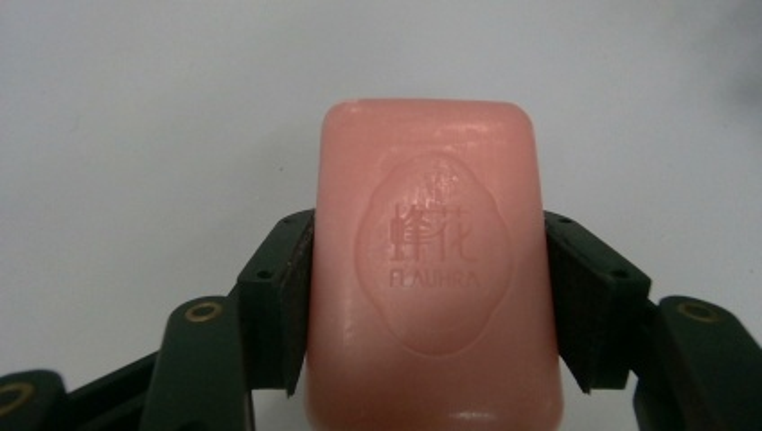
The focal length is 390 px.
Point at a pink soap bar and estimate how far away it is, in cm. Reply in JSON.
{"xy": [432, 354], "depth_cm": 7.5}
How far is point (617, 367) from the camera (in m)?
0.07
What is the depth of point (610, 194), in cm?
14.5
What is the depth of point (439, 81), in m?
0.16
